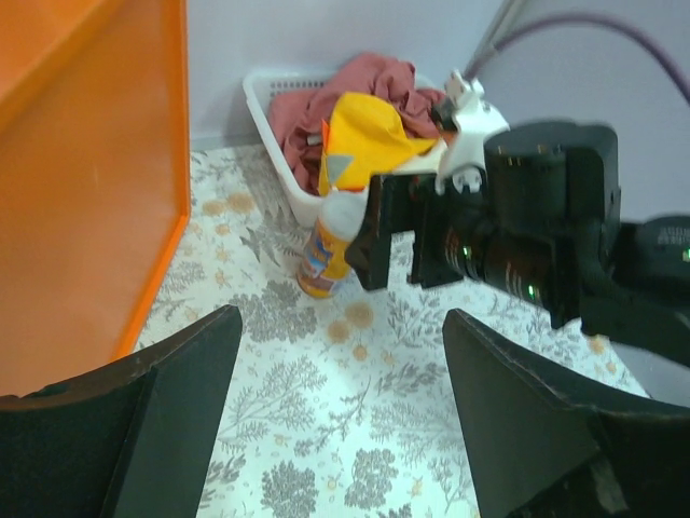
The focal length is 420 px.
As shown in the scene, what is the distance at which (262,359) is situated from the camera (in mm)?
495

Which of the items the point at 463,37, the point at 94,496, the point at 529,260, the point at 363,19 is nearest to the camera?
the point at 94,496

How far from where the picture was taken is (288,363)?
502 millimetres

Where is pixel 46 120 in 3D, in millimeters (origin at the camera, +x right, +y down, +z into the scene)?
(-150, -72, 206)

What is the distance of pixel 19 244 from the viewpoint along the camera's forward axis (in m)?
0.214

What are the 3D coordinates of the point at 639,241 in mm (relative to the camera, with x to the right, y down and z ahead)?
(174, -14, 246)

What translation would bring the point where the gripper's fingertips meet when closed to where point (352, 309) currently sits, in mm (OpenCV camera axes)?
(10, 41, 418)

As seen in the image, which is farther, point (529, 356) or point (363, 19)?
point (363, 19)

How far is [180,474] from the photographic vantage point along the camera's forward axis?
0.326 ft

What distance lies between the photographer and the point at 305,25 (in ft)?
1.950

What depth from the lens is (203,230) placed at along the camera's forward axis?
0.568 m

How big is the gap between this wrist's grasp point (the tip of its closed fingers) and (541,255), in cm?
16.8

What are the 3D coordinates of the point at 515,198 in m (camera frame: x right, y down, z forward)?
(0.097, -0.038, 0.240)

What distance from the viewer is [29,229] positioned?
0.219 meters

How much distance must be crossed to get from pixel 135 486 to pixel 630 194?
759 mm

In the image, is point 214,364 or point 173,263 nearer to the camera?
point 214,364

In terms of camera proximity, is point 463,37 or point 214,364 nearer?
point 214,364

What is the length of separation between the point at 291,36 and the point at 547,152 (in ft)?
1.646

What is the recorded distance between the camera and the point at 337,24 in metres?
0.617

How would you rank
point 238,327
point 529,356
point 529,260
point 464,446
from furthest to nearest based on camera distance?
point 464,446 → point 529,260 → point 238,327 → point 529,356

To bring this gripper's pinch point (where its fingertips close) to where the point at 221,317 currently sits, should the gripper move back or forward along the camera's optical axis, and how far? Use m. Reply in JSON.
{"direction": "back", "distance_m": 0.018}

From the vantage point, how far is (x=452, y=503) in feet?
1.532

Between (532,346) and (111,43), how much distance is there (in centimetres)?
61.1

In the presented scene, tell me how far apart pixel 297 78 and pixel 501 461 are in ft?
2.163

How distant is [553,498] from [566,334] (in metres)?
0.662

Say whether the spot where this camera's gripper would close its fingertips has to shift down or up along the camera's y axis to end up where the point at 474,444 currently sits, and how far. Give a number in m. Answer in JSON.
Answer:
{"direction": "down", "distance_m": 0.029}

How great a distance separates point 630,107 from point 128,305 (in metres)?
0.731
